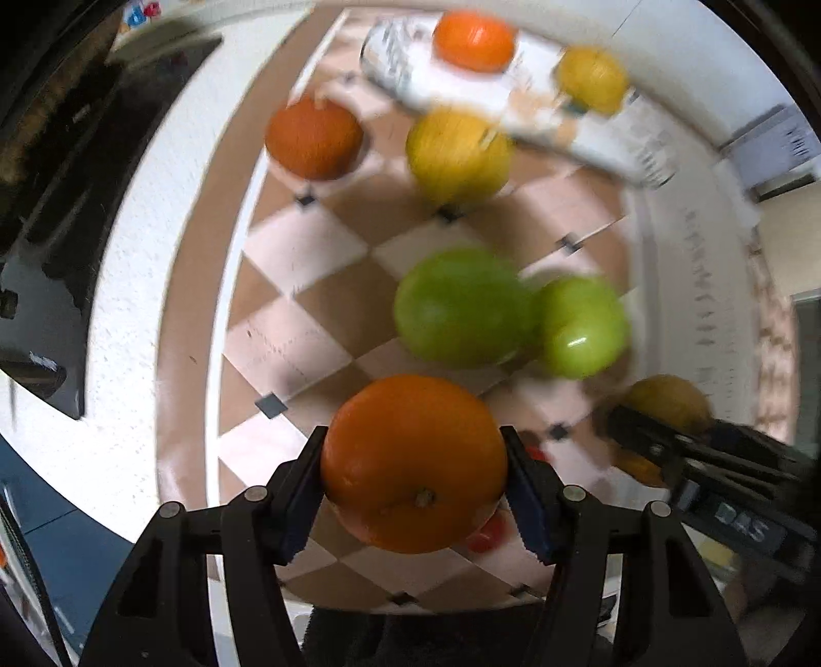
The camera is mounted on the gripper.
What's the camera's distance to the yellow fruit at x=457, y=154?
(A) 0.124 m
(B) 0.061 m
A
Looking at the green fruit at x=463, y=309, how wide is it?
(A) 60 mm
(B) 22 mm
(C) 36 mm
A
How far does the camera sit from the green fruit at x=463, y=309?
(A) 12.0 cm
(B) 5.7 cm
A
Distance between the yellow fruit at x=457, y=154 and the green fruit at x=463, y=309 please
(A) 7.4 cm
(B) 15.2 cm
A
